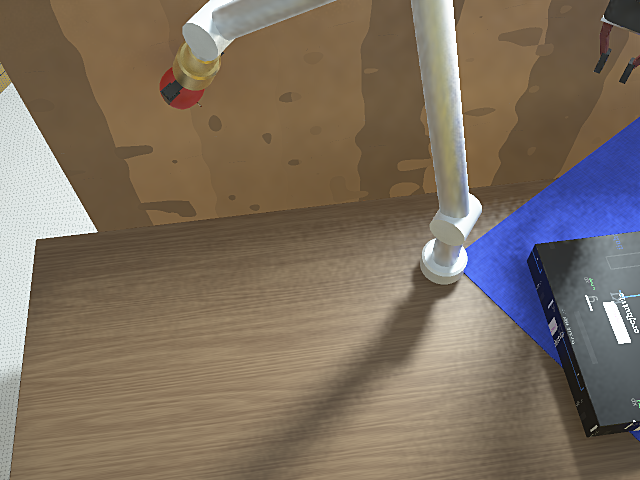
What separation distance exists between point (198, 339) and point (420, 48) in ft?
1.847

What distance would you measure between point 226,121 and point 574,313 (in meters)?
0.728

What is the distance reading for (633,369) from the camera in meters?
0.928

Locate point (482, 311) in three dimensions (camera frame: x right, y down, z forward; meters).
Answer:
(0.259, 0.114, 1.043)

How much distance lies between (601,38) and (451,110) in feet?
1.117

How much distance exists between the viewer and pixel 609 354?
941mm

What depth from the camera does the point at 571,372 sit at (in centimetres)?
95.9

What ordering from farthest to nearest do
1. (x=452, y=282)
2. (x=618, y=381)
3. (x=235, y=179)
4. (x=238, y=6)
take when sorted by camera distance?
(x=235, y=179) > (x=452, y=282) > (x=618, y=381) > (x=238, y=6)

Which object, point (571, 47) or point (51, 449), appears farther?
point (571, 47)

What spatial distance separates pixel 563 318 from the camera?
38.23 inches

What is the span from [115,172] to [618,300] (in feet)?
3.238

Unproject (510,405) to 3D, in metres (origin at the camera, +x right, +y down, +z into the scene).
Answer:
(0.280, 0.243, 0.964)

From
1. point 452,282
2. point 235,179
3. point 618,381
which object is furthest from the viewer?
point 235,179

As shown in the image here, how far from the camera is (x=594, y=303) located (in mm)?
983

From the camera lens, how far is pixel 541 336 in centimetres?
101.6

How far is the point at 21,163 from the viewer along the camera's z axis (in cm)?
238.8

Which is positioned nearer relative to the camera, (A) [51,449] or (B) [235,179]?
(A) [51,449]

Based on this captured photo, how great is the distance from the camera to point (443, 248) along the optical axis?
1001 millimetres

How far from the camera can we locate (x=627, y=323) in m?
0.965

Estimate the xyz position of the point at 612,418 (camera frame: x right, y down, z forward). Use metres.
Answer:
(0.398, 0.243, 0.893)

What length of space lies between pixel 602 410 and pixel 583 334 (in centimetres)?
11.2

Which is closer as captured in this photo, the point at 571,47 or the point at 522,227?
the point at 522,227

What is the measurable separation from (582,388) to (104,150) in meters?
0.971
